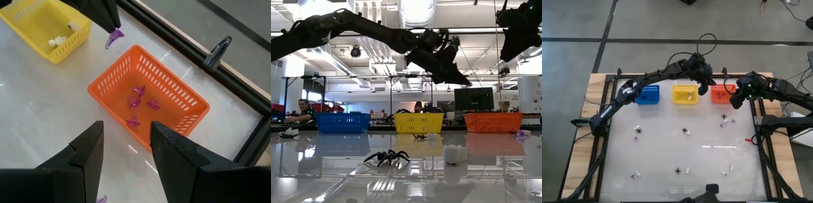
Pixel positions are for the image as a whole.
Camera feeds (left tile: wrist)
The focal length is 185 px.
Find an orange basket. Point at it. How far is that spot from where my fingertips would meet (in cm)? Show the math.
Where the fingertips would meet: at (132, 132), depth ≈ 10.9 cm
Orange basket: at (161, 101), depth ≈ 32.5 cm
Ahead = object depth - fingertip depth = 32.5 - 10.9 = 21.6 cm
Right of the fingertips ≈ 7.2 cm
Down from the fingertips ≈ -1.8 cm
Distance = sqrt(ahead^2 + right^2 + down^2) = sqrt(21.6^2 + 7.2^2 + (-1.8)^2) = 22.8 cm
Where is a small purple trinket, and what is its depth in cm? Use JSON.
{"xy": [114, 38], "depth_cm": 19.2}
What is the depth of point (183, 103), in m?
0.31
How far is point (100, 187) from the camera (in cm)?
28.9
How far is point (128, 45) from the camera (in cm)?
36.1
